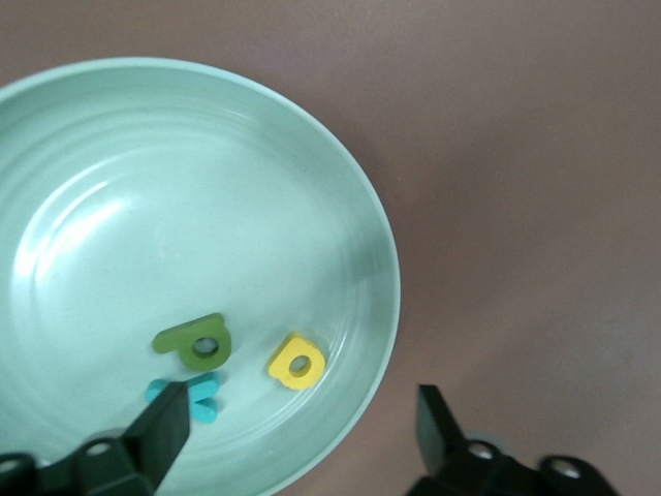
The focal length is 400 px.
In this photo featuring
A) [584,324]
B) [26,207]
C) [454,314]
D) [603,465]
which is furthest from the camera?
[603,465]

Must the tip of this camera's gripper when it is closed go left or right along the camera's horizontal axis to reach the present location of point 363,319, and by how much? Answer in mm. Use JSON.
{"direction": "right", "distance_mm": 26}

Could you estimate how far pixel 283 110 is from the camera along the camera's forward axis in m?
0.163

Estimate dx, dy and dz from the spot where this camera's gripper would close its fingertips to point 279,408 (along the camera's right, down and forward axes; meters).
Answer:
(-0.016, 0.021, 0.038)

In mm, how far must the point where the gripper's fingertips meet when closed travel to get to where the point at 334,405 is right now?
43

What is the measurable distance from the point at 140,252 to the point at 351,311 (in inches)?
3.98

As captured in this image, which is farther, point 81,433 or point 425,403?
point 81,433

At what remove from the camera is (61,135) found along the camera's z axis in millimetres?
153

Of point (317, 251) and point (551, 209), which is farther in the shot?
point (551, 209)

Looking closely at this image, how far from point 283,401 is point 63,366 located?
0.329ft

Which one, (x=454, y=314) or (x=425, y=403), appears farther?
(x=454, y=314)

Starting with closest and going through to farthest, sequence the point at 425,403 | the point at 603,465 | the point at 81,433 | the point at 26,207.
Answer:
the point at 425,403, the point at 26,207, the point at 81,433, the point at 603,465

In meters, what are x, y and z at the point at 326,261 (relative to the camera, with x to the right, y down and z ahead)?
(-0.003, 0.006, 0.193)

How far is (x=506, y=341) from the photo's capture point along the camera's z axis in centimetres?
23.7

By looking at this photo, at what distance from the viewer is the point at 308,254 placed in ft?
0.628

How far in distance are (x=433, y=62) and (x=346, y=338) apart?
0.474ft

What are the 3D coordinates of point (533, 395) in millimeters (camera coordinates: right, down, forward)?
(126, 92, 250)

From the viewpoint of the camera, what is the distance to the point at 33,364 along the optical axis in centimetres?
16.8

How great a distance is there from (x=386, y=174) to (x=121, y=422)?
173 mm

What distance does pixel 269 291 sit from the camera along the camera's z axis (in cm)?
19.1

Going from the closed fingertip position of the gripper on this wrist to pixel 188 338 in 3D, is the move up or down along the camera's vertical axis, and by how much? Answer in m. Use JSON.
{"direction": "up", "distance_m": 0.019}

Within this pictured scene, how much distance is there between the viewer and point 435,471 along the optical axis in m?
0.118

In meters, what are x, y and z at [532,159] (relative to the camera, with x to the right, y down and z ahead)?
(0.111, -0.050, 0.220)

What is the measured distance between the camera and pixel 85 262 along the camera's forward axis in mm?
168

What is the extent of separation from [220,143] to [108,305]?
0.282 ft

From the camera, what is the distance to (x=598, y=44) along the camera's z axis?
0.717 feet

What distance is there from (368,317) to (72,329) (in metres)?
0.132
